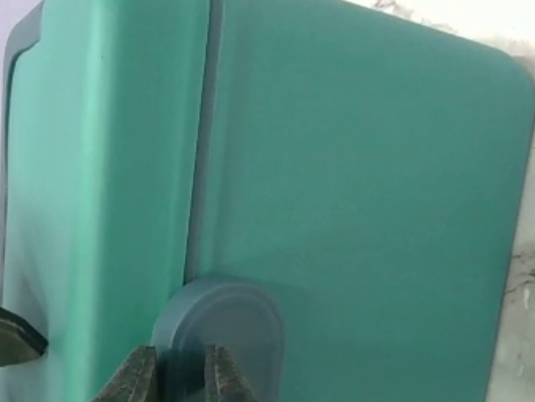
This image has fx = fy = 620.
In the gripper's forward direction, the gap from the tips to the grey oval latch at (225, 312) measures 11 mm.
